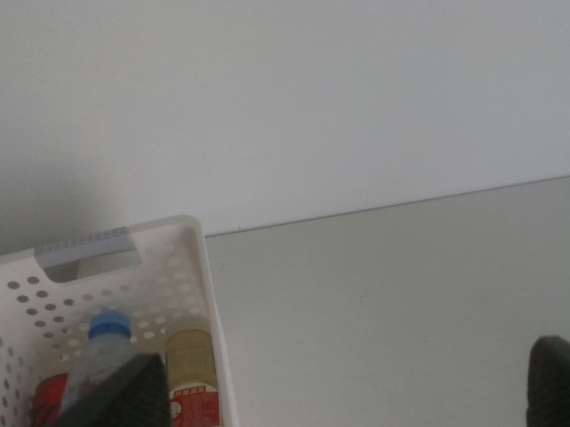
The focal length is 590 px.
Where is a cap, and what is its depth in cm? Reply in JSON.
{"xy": [109, 322], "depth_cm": 48.2}
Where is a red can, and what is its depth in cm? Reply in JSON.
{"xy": [45, 406], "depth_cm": 47.2}
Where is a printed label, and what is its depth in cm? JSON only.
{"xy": [194, 398], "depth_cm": 44.8}
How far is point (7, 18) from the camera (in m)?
0.423
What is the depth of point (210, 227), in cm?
63.1
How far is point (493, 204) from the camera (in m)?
0.632
